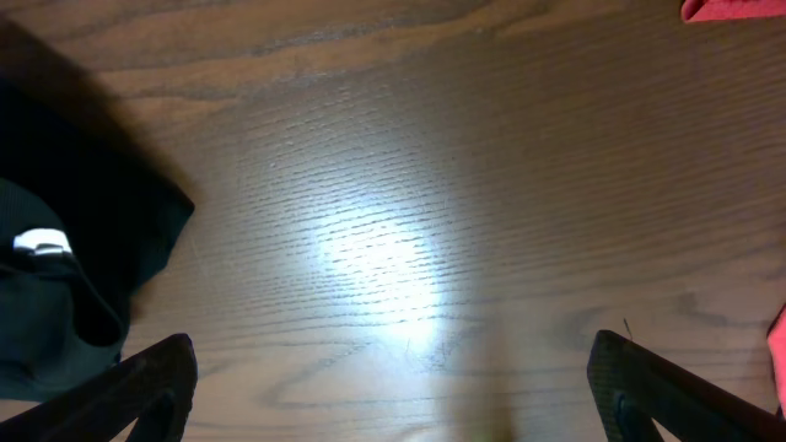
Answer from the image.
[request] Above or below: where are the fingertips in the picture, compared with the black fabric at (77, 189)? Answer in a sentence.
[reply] In the picture, the fingertips are below the black fabric at (77, 189).
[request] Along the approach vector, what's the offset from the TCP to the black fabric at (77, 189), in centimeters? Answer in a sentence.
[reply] The approach depth from the fingertips to the black fabric at (77, 189) is about 13.0 centimeters.
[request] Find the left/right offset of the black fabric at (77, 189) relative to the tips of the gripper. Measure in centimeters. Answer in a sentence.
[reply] Centering the tool tip on the black fabric at (77, 189) calls for a sideways translation of 17.1 centimeters left.
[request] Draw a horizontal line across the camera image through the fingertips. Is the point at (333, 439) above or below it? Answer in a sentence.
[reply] The point at (333, 439) appears below the fingertips in the camera image.
